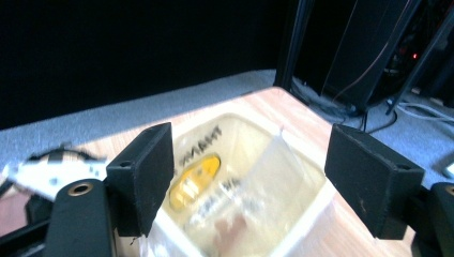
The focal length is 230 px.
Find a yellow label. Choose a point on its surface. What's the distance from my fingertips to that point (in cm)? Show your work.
Where the fingertips would meet: pixel (245, 141), depth ≈ 11.2 cm
Yellow label: pixel (195, 179), depth ≈ 30.8 cm
Forward = object depth - fingertip depth = 30.8 - 11.2 = 19.6 cm
Right of the fingertips ≈ -5.0 cm
Down from the fingertips ≈ 6.1 cm
Distance = √(forward² + right² + down²) = √(19.6² + (-5.0)² + 6.1²) = 21.1 cm
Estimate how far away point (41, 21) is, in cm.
94.2
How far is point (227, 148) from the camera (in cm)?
32.6
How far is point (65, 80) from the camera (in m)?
1.130
